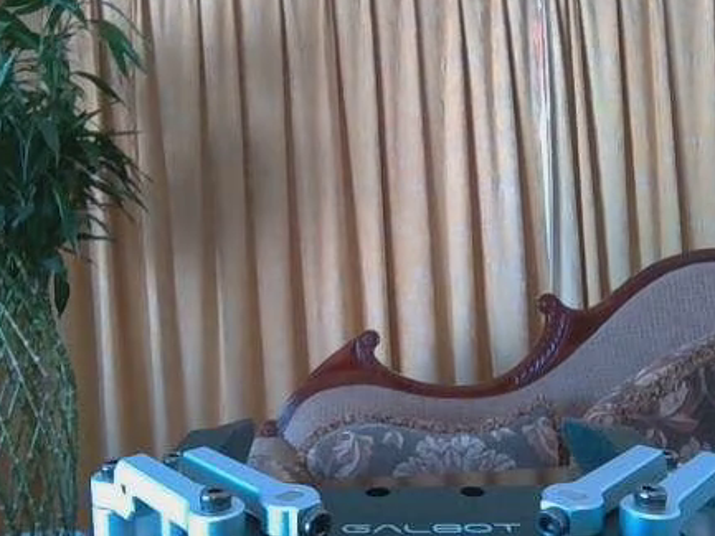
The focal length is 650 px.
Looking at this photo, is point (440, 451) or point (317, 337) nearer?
point (440, 451)

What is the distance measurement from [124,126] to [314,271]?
3.066 feet

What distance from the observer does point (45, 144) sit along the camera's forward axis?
1.87 metres

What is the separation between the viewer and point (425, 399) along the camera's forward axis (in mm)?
1931

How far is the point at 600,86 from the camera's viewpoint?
2517mm

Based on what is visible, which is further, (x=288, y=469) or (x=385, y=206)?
(x=385, y=206)

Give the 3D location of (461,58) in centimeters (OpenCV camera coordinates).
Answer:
(40.4, -81.2, 252.0)

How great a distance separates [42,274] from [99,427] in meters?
0.87

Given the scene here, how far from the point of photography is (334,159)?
8.341 feet

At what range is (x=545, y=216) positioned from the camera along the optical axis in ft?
8.16

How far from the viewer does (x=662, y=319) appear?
1893 mm

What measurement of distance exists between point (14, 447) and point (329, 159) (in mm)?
1449

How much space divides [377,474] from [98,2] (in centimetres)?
211.2

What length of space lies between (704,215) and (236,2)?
2007 millimetres

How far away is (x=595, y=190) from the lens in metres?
2.52

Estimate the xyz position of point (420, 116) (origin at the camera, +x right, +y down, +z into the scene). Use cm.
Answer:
(24.3, -58.6, 251.7)

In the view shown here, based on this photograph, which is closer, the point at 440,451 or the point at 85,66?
the point at 440,451

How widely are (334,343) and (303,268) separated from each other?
32.0cm

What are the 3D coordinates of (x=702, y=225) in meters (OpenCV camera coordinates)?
(1.351, -0.168, 2.499)

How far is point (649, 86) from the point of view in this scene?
2517 millimetres

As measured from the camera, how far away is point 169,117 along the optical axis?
2.57 metres
